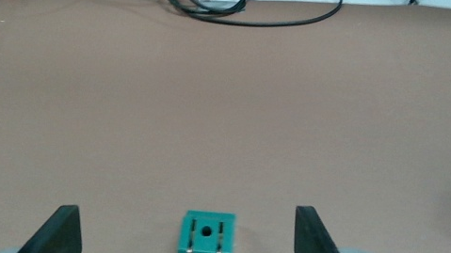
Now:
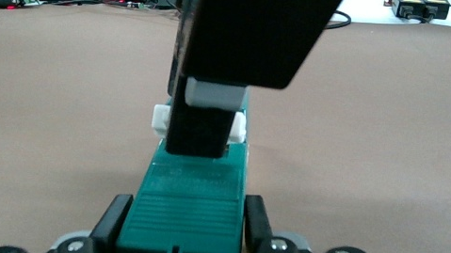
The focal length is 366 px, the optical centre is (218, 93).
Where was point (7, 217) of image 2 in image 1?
out of view
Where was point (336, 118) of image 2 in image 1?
[305, 185]
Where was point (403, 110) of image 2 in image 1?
[360, 168]
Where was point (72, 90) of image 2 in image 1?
[95, 154]
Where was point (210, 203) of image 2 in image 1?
out of view
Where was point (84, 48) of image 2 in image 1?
[93, 78]
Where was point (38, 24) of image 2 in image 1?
[42, 32]
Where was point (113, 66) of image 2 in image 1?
[123, 111]
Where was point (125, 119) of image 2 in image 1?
[143, 196]
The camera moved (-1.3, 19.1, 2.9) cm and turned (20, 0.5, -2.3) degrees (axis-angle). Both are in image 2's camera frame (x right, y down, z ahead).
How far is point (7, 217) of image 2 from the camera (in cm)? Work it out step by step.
Same point in image 1: out of view, so can't triangulate
Depth ≈ 17.3 cm
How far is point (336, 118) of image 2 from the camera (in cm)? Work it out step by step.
Same point in image 1: (305, 185)
Lens distortion: small
Corrected for the turn = (305, 185) rotated by (-20, -0.5, 2.3) degrees = (309, 345)
Shift in y = 345 − 118 = 227 px
Pixels from centre = 345 − 93 = 252 px
Depth = (focal length × move down − pixels from centre × move ahead) / shift = (366 × 19.1 − 252 × 2.9) / 227 = (6990.6 − 730.8) / 227 = 6259.8 / 227 = 27.6 cm
